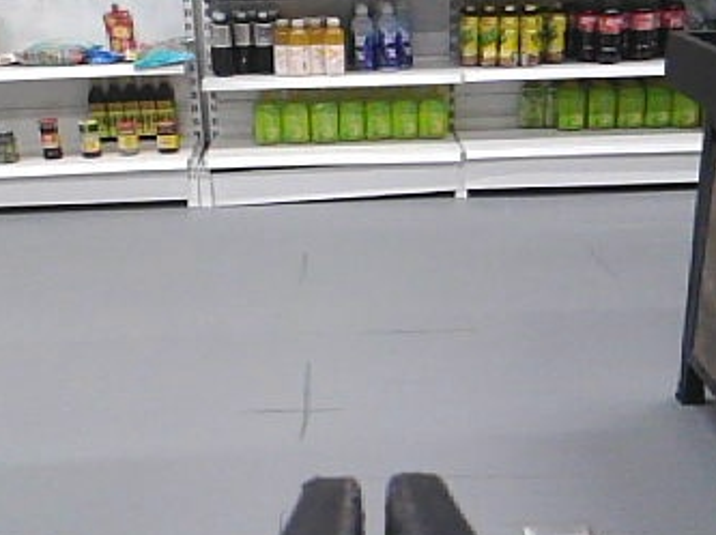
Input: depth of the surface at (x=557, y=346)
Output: 249.2 cm.
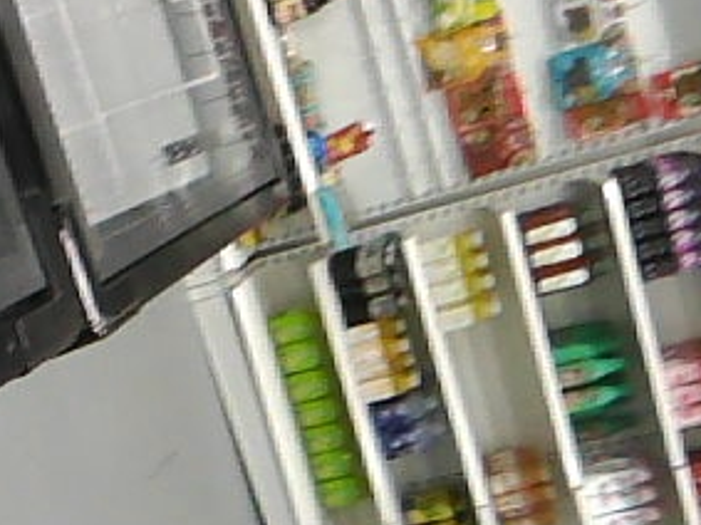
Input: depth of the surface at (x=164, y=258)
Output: 111.7 cm.
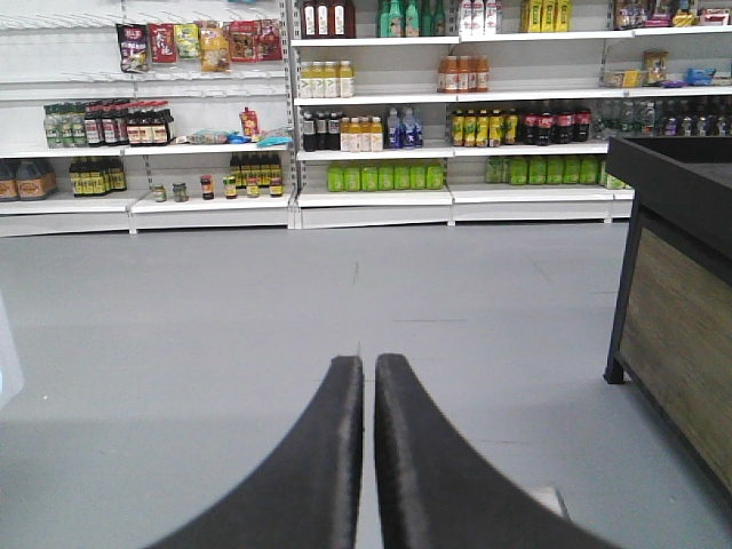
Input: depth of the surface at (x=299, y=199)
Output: 330.4 cm.
